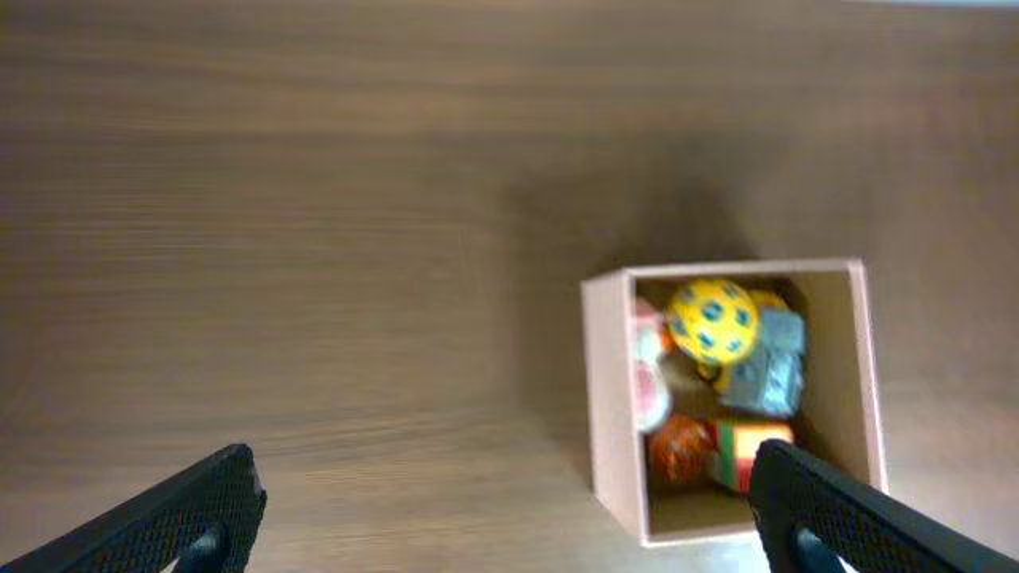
Question: To bring the ball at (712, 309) to the middle of the view, should the viewport pan right or left?
Options: left | right
Answer: right

Question: If the camera were level and pointing due south, would the ball be toward the west or east?
Options: west | east
Answer: west

Question: Nudging the orange round toy so it sits further from the image's vertical centre line means moving it which way, left or right?
Options: left | right
Answer: right

Question: If this photo were mirrored left to right, would the orange round toy end up on the left half?
Options: no | yes
Answer: yes

